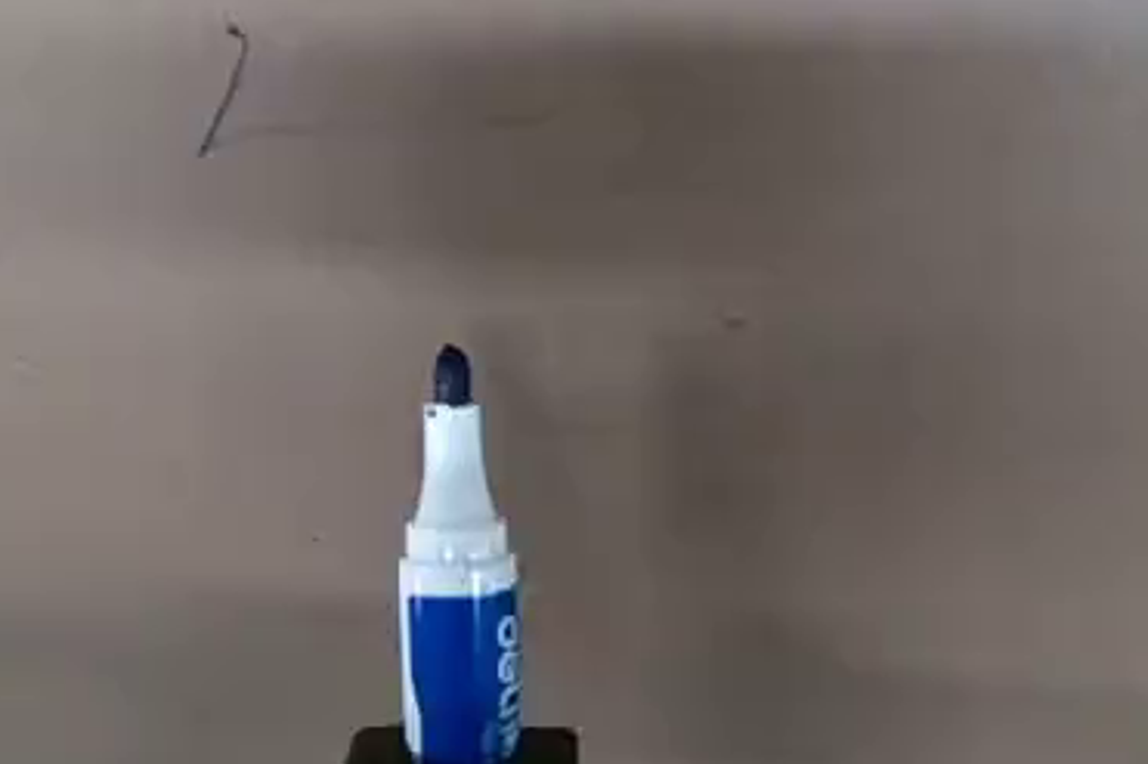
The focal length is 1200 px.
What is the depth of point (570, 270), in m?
0.173
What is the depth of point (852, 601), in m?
0.174
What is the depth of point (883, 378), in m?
0.165
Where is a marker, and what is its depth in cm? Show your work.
Location: (456, 573)
Edges: (406, 722), (518, 722)
Size in pixels = 518 - 406 = 112 px
Real size ≈ 1.3 cm
Depth = focal length × real size / size in pixels = 1200 × 1.3 / 112 = 13.9 cm
